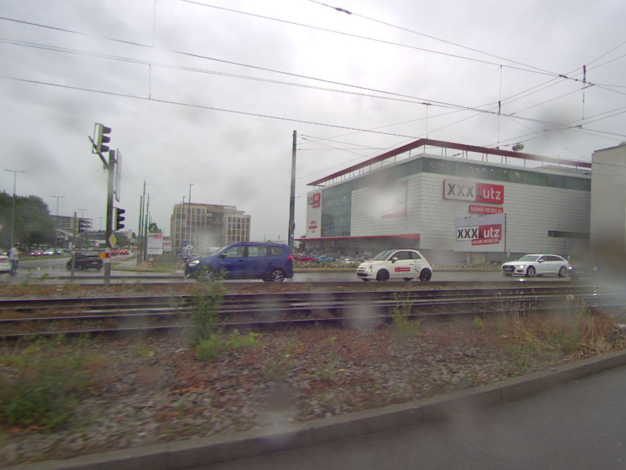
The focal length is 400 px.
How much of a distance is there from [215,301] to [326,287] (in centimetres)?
953

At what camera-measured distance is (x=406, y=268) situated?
18457mm

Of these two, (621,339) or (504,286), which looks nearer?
(621,339)

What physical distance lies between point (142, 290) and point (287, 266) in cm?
592

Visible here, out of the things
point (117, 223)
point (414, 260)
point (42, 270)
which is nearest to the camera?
point (42, 270)

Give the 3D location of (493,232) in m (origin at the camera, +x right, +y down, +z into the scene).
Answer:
(20.81, -0.26, 46.64)

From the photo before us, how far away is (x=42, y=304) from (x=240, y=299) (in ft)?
15.4

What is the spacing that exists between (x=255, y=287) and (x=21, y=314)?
7.31 metres

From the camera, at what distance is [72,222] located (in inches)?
875

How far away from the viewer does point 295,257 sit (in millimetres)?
16509

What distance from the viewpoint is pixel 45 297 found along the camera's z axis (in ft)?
33.7

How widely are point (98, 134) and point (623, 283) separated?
24.6 m

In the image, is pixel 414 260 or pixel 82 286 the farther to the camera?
pixel 414 260

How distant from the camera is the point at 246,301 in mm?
10744

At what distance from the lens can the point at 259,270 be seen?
15.9 meters

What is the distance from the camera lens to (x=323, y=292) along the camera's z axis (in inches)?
525

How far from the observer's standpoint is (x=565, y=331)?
597 centimetres

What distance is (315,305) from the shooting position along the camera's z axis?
9927mm

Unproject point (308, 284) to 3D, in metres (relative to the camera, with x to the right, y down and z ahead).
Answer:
(-0.17, 1.78, 14.93)

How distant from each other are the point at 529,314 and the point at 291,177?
28.1m

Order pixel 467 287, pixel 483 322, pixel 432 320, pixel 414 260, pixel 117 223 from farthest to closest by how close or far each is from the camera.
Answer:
pixel 117 223, pixel 414 260, pixel 467 287, pixel 432 320, pixel 483 322

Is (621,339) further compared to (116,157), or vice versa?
(116,157)

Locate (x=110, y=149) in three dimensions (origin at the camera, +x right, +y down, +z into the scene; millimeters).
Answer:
(-10245, -4143, 19755)
